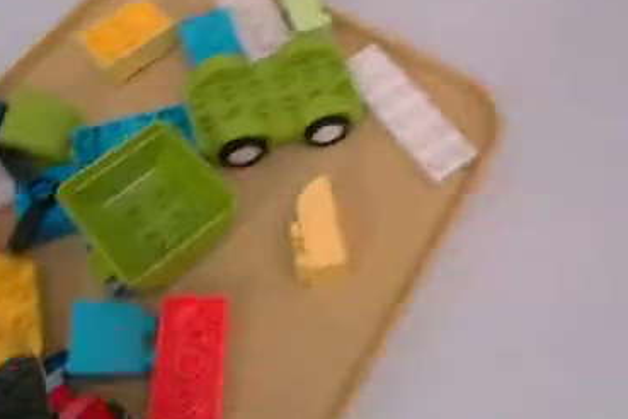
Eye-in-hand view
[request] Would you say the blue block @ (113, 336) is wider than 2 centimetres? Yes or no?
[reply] Yes
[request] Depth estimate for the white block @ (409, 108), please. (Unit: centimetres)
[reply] The white block @ (409, 108) sits about 39.4 centimetres away.
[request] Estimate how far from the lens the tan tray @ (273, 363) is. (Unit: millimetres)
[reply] Around 327 millimetres.
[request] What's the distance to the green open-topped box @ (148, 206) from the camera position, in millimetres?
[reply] Approximately 337 millimetres.
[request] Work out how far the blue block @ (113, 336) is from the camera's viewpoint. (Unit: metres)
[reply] 0.302 metres or so.
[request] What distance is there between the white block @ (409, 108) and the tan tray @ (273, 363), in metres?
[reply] Best guess: 0.163 metres.
